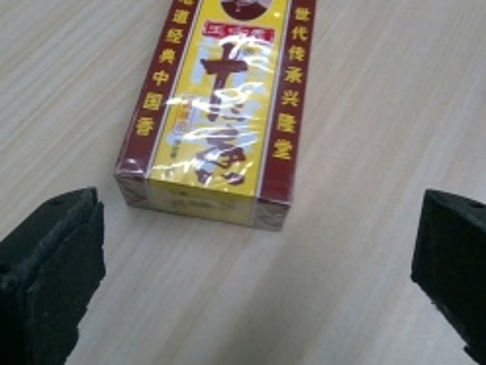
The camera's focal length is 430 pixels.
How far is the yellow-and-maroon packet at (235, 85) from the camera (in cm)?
15.8
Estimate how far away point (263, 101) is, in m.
0.152
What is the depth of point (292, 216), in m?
0.158
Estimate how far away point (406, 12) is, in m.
0.206
